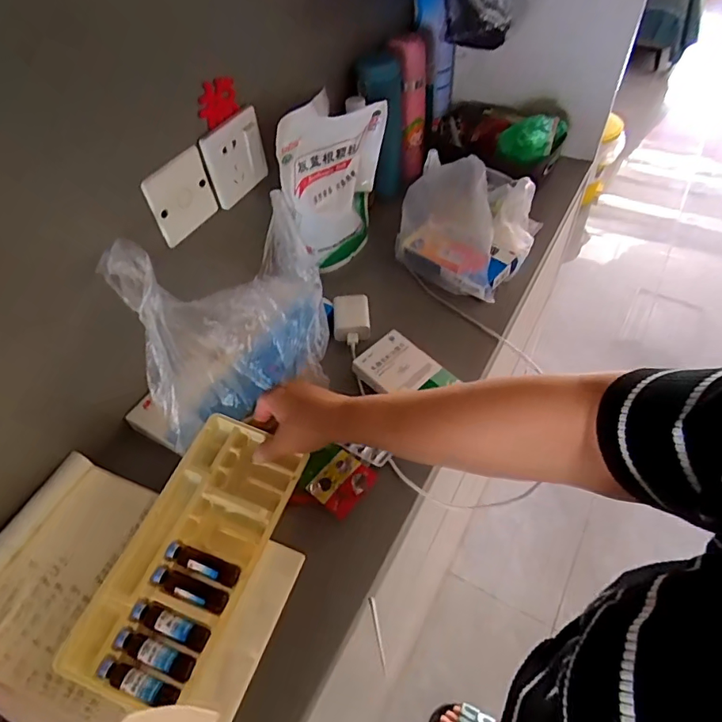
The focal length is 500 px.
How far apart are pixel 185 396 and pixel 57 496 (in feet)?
0.51

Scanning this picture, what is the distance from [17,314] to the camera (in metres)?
0.46

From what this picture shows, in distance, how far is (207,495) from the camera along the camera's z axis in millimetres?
490

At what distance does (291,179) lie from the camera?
622 millimetres

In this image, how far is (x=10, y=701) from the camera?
1.332 ft

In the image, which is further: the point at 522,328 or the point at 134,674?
the point at 522,328

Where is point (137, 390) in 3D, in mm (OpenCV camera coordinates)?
(-239, 32, 534)

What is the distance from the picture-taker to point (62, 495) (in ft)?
1.63

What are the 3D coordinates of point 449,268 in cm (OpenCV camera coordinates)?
(11.9, -12.4, 67.3)

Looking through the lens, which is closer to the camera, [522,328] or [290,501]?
[290,501]

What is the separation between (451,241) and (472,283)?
0.08 m

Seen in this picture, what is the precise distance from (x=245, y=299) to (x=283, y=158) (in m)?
0.19

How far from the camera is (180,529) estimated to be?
18.43 inches

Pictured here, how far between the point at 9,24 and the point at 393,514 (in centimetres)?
77.5

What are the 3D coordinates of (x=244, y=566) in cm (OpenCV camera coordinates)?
(-10.6, 18.7, 45.6)

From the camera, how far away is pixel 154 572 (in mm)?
446

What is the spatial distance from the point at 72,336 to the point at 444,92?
2.074 feet

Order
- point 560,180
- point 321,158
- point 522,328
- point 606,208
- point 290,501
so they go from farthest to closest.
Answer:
1. point 606,208
2. point 522,328
3. point 560,180
4. point 321,158
5. point 290,501

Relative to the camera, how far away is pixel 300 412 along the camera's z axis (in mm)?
459

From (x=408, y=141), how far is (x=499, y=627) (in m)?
1.12

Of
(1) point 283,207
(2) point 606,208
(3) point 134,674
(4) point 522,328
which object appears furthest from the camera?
(2) point 606,208

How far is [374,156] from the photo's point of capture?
68.8cm
